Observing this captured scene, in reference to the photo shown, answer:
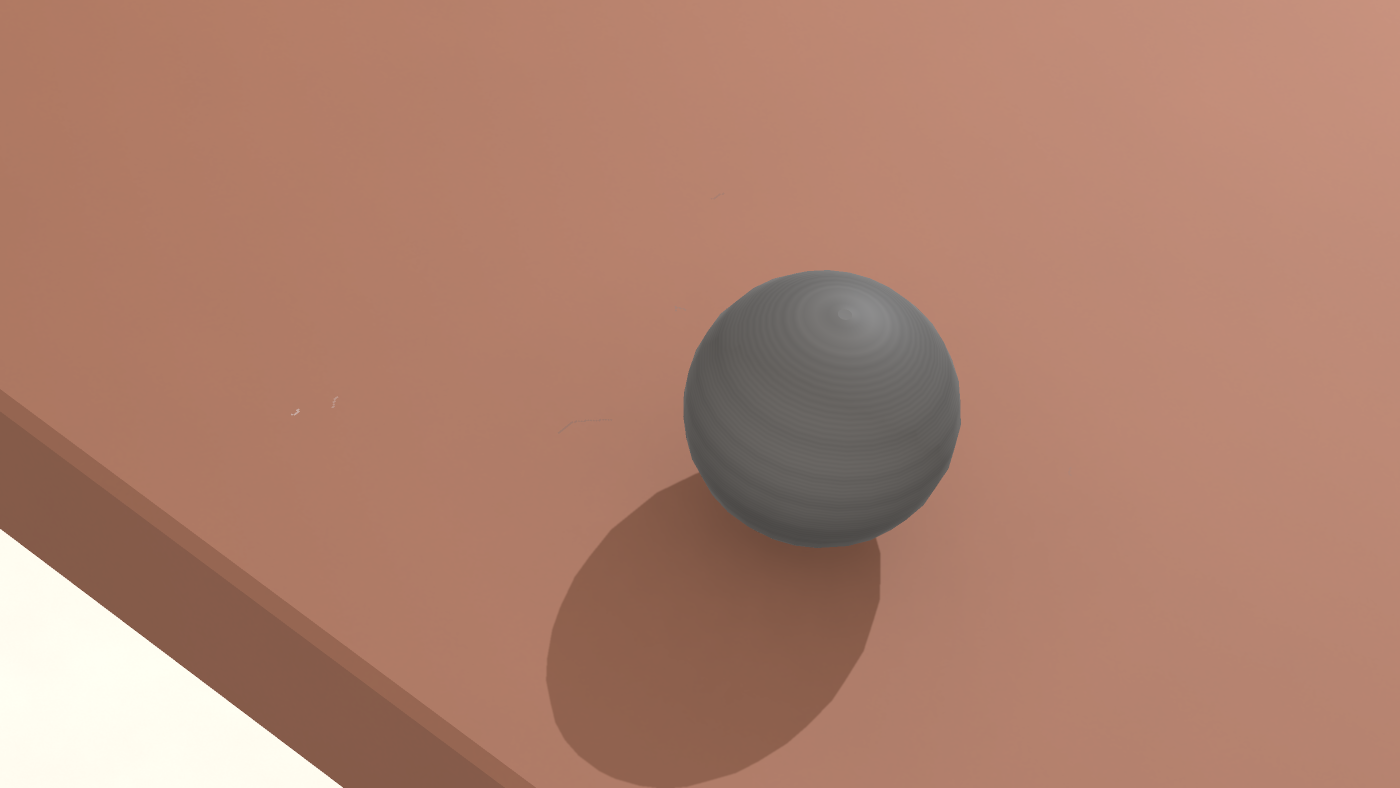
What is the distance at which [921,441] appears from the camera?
0.92m

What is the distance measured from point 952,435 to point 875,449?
0.02 metres

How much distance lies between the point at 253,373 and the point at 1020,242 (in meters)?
0.13

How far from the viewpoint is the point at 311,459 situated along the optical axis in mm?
938

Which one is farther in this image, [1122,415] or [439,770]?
[1122,415]

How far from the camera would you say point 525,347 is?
0.96 metres

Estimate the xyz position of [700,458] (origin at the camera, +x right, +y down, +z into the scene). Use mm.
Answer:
(0, 10, 924)

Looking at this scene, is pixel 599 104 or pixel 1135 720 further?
pixel 599 104

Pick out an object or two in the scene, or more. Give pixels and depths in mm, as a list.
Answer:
- ball (822, 409): 910 mm

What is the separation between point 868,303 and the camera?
91.9 cm

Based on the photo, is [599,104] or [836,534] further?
[599,104]

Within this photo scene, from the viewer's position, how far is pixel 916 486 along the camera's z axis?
0.92 metres

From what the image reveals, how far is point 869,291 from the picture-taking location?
0.92m

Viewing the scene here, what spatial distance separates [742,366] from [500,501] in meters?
0.05

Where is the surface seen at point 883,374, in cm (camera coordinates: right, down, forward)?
(2.8, -0.3, 91.2)

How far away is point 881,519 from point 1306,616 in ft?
0.24

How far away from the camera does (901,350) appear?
0.92m

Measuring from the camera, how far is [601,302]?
969 millimetres
